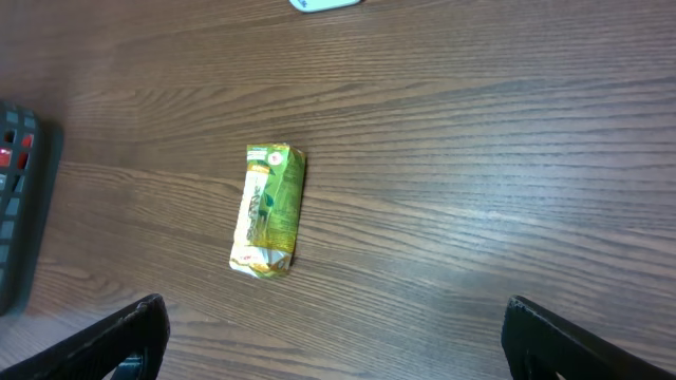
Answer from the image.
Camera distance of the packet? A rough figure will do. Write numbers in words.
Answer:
Three hundred forty-one millimetres.
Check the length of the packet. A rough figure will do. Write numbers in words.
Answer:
One hundred thirty-five millimetres.
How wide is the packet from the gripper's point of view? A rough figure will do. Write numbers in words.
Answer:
Fifty-nine millimetres.
